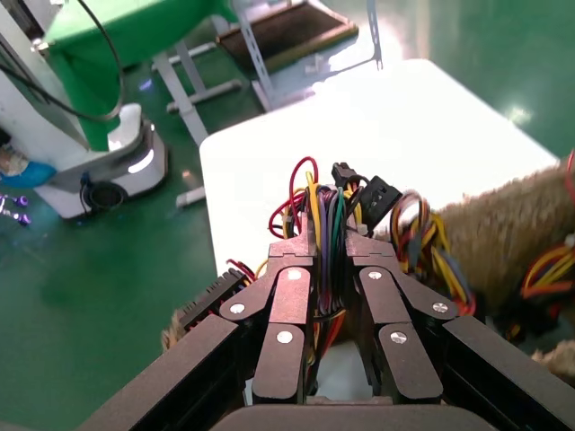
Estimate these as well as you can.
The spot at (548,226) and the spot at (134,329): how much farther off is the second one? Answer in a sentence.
My estimate is 128 centimeters.
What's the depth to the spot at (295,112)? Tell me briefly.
Maybe 93 centimeters.
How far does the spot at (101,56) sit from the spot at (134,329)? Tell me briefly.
Best guess: 100 centimeters.
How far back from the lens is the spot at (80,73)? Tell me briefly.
Around 134 centimeters.
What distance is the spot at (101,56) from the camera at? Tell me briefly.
Roughly 130 centimeters.
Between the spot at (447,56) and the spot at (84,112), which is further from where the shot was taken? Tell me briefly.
The spot at (447,56), I'd say.
